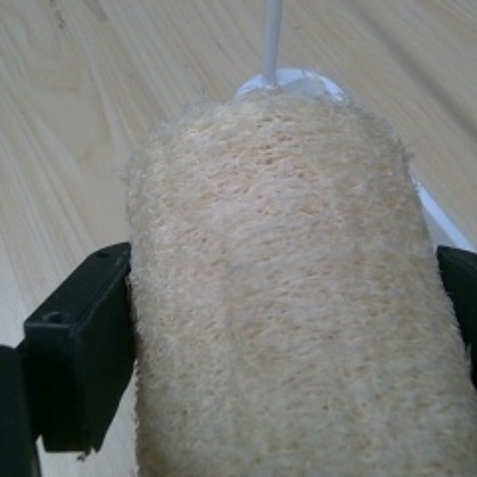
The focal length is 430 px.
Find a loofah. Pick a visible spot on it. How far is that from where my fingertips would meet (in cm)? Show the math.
Where the fingertips would meet: pixel (277, 263), depth ≈ 11.2 cm
Loofah: pixel (305, 370), depth ≈ 6.3 cm
Ahead = object depth − fingertip depth = 6.3 − 11.2 = -4.9 cm
Right of the fingertips ≈ 0.0 cm
Down from the fingertips ≈ 1.3 cm
Total distance = √(ahead² + right² + down²) = √((-4.9)² + 0.0² + 1.3²) = 5.1 cm
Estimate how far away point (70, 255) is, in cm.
21.0
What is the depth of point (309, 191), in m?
0.072
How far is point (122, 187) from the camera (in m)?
0.227
